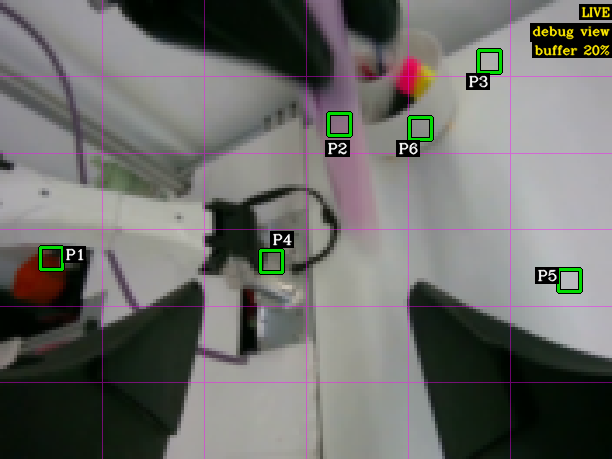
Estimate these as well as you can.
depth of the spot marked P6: 0.47 meters
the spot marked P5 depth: 0.36 meters
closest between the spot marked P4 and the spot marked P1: The spot marked P4
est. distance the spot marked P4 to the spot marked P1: 0.99 meters
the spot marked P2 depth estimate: 0.13 meters
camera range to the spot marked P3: 0.51 meters
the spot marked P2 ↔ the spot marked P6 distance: 0.37 meters
